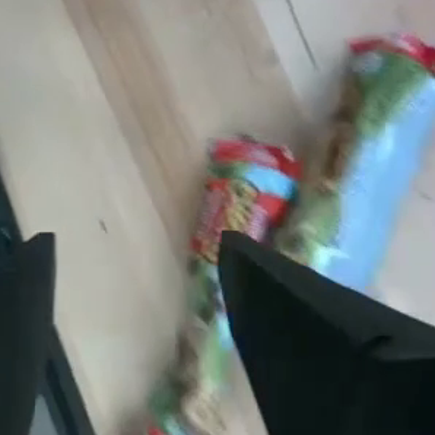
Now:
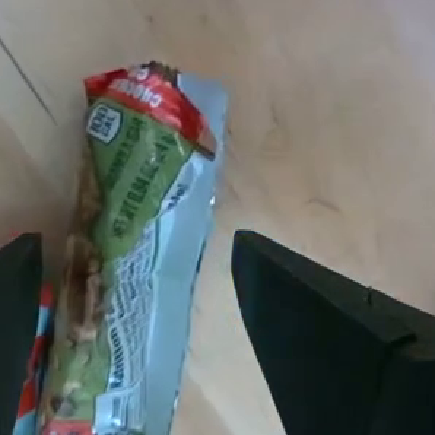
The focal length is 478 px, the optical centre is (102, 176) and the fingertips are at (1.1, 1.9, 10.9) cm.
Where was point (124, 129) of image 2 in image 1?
[384, 62]
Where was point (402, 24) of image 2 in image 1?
out of view
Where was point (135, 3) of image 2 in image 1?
[394, 0]
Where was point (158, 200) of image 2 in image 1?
[404, 103]
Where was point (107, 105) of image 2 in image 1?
[371, 53]
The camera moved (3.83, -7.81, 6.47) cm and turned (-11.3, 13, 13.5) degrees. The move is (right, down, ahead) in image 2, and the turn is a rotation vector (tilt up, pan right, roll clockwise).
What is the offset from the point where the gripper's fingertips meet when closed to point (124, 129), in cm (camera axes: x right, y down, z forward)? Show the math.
Match in image 1: (384, 62)
Lens distortion: small
Corrected for the turn = (384, 62) rotated by (11.3, -13, -13.5) degrees = (226, -78)
Shift in y = -78 - 129 = -207 px
Pixels from centre = -78 - 176 = -254 px
Depth = (focal length · move down - pixels from centre · move ahead) / shift = (478 · (-7.81) - (-254) · 6.47) / (-207) = (-3733.18 - (-1643.38)) / (-207) = -2089.8 / (-207) = 10.1 cm
Right of the camera = (x - centre x) · depth / focal length = (124 - 102) · 10.1 / 478 = 0.5 cm
Down from the camera = (y - centre y) · depth / focal length = (129 - 176) · 10.1 / 478 = -1.0 cm
Offset = (right, down, depth) - fingertips = (0.5, -1.0, 10.1) - (1.1, 1.9, 10.9) = (-0.6, -2.9, -0.8) cm
Would the fingertips close on that exact spot? no
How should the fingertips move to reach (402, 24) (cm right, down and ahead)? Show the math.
Match in image 1: out of view, so can't triangulate
Depth ≈ 10.6 cm
Right of the camera = (x - centre x) · depth / focal length = (402 - 102) · 10.6 / 478 = 6.7 cm
Down from the camera = (y - centre y) · depth / focal length = (24 - 176) · 10.6 / 478 = -3.4 cm
Offset = (right, down, depth) - fingertips = (6.7, -3.4, 10.6) - (1.1, 1.9, 10.9) = (5.6, -5.3, -0.3) cm
Would the fingertips close on that exact spot? no
